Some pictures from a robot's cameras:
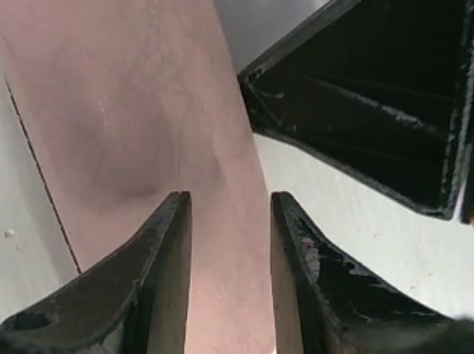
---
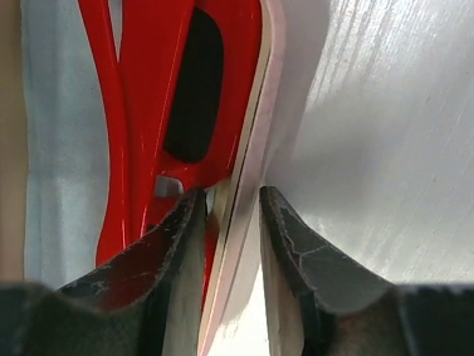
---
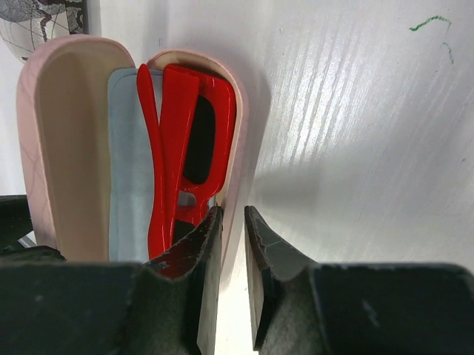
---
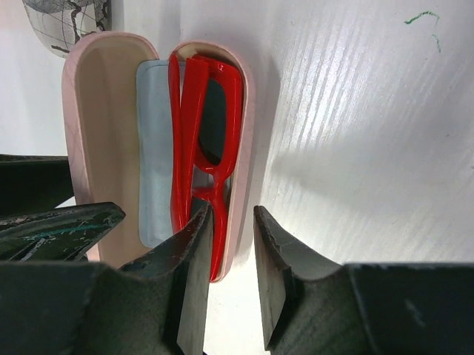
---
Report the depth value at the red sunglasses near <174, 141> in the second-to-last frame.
13.1 centimeters

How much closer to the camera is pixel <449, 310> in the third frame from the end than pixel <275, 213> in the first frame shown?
9.6 centimeters

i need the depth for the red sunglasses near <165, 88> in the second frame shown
12.2 centimeters

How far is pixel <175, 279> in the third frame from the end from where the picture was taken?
8.3 centimeters

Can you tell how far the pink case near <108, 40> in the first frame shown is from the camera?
15.3 centimeters

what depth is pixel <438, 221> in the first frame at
24.7 centimeters

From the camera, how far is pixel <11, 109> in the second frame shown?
13.5 centimeters

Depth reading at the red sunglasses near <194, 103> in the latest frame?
14.2 centimeters

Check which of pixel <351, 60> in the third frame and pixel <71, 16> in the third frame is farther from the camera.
pixel <71, 16> in the third frame

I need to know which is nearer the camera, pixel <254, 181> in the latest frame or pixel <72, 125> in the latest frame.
pixel <72, 125> in the latest frame

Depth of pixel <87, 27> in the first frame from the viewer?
15.0 centimeters

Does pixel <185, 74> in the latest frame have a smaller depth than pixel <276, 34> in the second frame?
no

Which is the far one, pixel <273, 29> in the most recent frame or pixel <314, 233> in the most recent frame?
pixel <314, 233> in the most recent frame

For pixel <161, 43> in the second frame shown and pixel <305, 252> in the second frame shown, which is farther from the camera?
pixel <161, 43> in the second frame shown

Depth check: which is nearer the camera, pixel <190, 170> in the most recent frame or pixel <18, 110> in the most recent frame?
pixel <190, 170> in the most recent frame

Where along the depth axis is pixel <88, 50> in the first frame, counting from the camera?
15.2 centimeters

